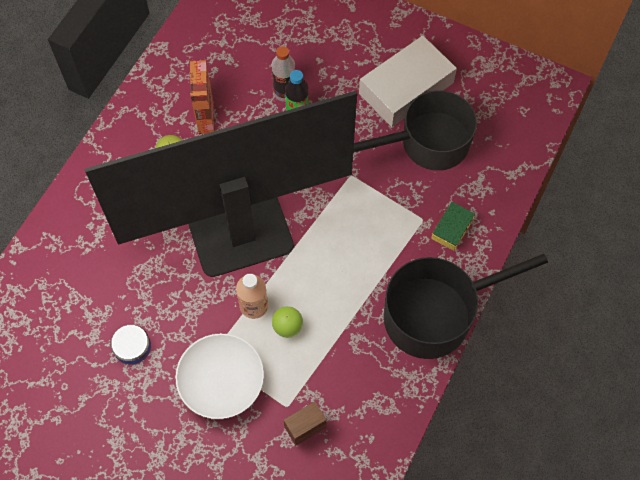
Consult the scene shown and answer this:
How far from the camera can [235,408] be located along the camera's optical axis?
6.927 ft

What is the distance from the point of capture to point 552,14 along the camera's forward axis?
2.365m

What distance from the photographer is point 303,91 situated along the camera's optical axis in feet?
7.590

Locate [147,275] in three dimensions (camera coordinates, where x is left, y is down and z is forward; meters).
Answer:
(0.397, 0.082, 2.262)

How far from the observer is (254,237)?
227.1cm

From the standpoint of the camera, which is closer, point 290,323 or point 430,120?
point 290,323

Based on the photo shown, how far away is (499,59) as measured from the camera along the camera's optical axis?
251.1cm

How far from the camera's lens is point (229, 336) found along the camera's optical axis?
2148mm

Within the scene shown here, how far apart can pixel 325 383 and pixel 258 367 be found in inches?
6.01

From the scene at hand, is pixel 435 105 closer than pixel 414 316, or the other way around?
pixel 414 316

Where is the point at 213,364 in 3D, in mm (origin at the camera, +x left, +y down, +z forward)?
(235, 275, 2169)

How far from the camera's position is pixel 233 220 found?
7.077ft

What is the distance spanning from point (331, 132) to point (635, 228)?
67.47 inches

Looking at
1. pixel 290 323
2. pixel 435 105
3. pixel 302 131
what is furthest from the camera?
pixel 435 105

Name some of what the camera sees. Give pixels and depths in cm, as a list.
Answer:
- can (130, 344): 215.6 cm
- bowl (219, 376): 215.8 cm

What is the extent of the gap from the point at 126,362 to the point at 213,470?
0.306m

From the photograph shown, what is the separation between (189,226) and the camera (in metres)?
2.302

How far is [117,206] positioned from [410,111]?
0.773 meters
